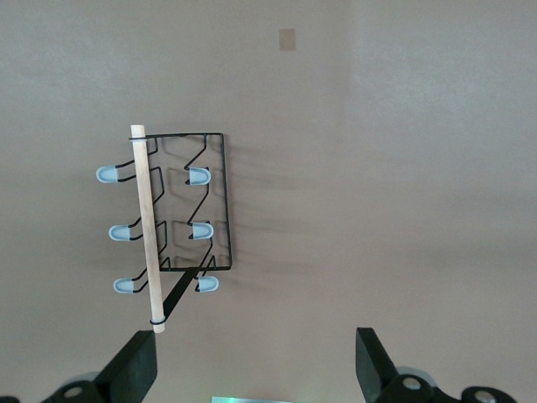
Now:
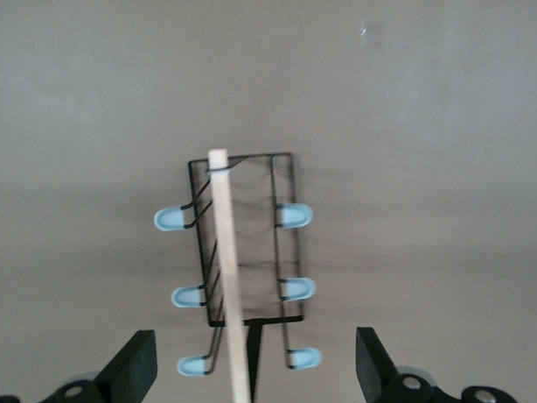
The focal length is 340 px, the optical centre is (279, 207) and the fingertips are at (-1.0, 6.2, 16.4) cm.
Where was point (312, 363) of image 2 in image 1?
[213, 288]
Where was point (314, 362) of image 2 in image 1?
[215, 287]
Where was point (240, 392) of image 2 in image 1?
[154, 302]
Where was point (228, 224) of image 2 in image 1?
[144, 179]
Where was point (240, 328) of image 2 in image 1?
[154, 255]
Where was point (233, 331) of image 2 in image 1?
[148, 257]
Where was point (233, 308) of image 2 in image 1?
[148, 239]
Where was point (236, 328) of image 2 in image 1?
[151, 255]
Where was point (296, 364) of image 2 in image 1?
[201, 288]
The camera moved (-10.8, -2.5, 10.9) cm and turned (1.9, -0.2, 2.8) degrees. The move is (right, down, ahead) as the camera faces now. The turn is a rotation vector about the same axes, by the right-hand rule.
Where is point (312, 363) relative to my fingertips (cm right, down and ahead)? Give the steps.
Match in image 1: (213, 288)
Lens distortion: small
Without the rotation = (213, 288) rotated by (-1.9, 0.2, -2.8) degrees = (218, 303)
Disparity in x = 218 − 312 = -94 px
Pixels from centre = 218 − 279 = -61 px
Depth = (focal length × move right − pixels from centre × move ahead) / disparity = (340 × (-10.8) − (-61) × 10.9) / (-94) = (-3672 − (-664.9)) / (-94) = -3007.1 / (-94) = 32.0 cm
Right of the camera = (x − centre x) × depth / focal length = (312 − 279) × 32.0 / 340 = 3.1 cm
Down from the camera = (y − centre y) × depth / focal length = (363 − 207) × 32.0 / 340 = 14.7 cm
From the fingertips = (right, down, depth) − fingertips = (3.1, 14.7, 32.0) − (-1.0, 6.2, 16.4) = (4.1, 8.5, 15.6) cm
Is that point where the fingertips would close? no
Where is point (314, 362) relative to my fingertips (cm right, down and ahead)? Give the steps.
Match in image 1: (215, 287)
Lens distortion: small
Without the rotation = (215, 287) rotated by (-1.9, 0.2, -2.8) degrees = (220, 302)
Disparity in x = 220 − 314 = -94 px
Pixels from centre = 220 − 279 = -59 px
Depth = (focal length × move right − pixels from centre × move ahead) / disparity = (340 × (-10.8) − (-59) × 10.9) / (-94) = (-3672 − (-643.1)) / (-94) = -3028.9 / (-94) = 32.2 cm
Right of the camera = (x − centre x) × depth / focal length = (314 − 279) × 32.2 / 340 = 3.3 cm
Down from the camera = (y − centre y) × depth / focal length = (362 − 207) × 32.2 / 340 = 14.7 cm
From the fingertips = (right, down, depth) − fingertips = (3.3, 14.7, 32.2) − (-1.0, 6.2, 16.4) = (4.3, 8.5, 15.8) cm
Is that point where the fingertips would close? no
